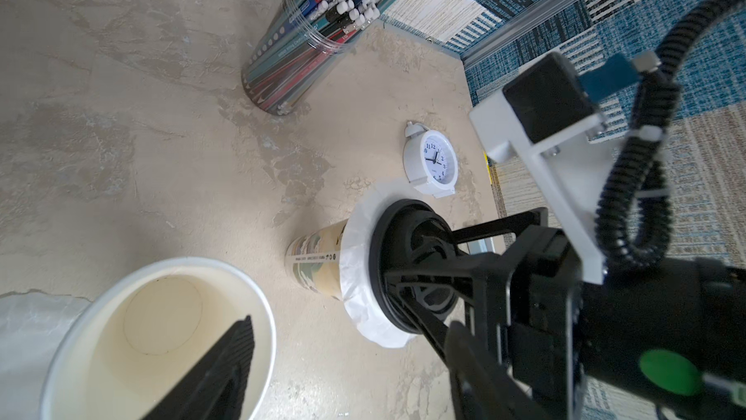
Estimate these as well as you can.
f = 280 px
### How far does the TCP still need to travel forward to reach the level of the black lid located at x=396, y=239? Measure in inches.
Approx. 3.8 inches.

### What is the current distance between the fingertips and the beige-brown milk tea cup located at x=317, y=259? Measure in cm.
Close to 16.9 centimeters.

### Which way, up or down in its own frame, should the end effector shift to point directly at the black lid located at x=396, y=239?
For pointing at the black lid located at x=396, y=239, the required vertical shift in the gripper's frame is down.

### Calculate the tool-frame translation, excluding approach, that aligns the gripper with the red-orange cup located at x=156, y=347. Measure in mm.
Aligning the claw with the red-orange cup located at x=156, y=347 in gripper coordinates takes 173 millimeters to the left and 148 millimeters down.

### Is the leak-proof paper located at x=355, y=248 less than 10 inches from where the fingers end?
Yes

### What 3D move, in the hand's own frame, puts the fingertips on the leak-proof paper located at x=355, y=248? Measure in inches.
Shift 0.1 inches to the right, 1.6 inches down and 3.6 inches forward.

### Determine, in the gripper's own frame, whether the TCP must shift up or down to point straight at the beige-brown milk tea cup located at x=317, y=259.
Move down.

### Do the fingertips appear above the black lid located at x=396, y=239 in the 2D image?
No.

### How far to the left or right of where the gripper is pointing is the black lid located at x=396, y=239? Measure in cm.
Best guess: 3.3 centimeters to the right.

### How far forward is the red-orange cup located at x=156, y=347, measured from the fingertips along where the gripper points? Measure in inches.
It's 3.7 inches.

